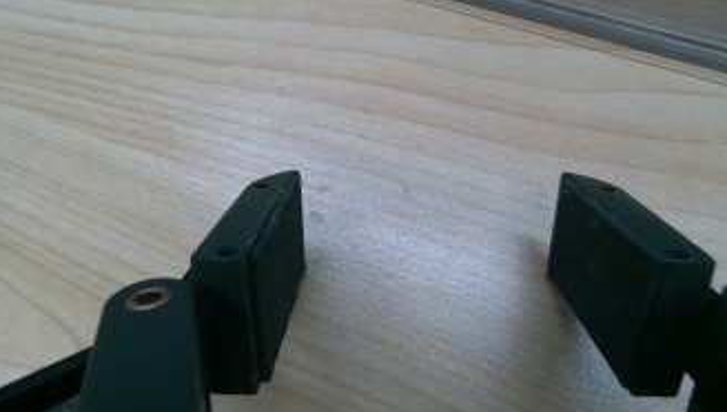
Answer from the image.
**Question:** Let me know the depth of the point at (25,342).
**Answer:** 107 mm.

**Question:** Does the camera see the point at (431,397) at a greater distance than the point at (125,103)? (Y/N)
**Answer:** N.

**Question:** I'd like to know which is nearer the camera: the point at (479,122) or the point at (29,355).
**Answer:** The point at (29,355).

**Question:** Give an estimate of the distance between the point at (25,342) and the point at (479,122).
**Answer:** 117 mm.

**Question:** Estimate how far the point at (29,355) lies from the point at (125,103) in the physical scene.
**Answer:** 67 mm.

